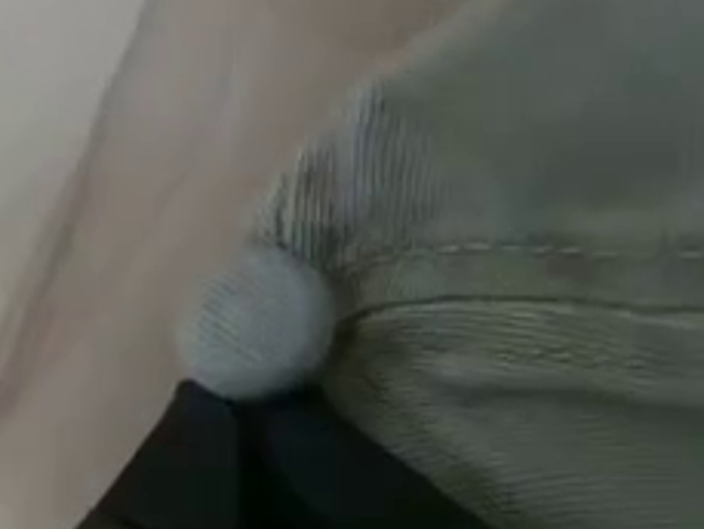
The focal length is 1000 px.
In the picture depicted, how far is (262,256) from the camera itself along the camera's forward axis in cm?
10.0

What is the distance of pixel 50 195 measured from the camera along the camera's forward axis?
95mm

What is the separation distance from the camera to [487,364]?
106mm

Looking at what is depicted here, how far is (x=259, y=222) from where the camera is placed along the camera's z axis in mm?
102

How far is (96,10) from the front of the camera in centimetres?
9.4

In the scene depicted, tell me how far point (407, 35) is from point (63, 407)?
0.168 feet

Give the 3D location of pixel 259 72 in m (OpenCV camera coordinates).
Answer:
(-0.009, -0.019, 0.099)

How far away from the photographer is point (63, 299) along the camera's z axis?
0.320ft

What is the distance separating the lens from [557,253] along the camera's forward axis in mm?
107

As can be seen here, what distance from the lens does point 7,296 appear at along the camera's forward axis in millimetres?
96

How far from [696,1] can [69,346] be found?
0.230ft

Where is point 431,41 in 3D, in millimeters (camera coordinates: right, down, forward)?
(7, -22, 102)

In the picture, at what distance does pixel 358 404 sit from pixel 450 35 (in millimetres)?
38

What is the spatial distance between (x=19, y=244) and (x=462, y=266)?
0.045 m

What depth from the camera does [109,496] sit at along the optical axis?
3.02 inches

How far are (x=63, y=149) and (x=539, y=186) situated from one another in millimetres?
48

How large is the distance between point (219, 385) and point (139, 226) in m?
0.018

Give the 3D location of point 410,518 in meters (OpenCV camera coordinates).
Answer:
(0.004, 0.019, 0.076)
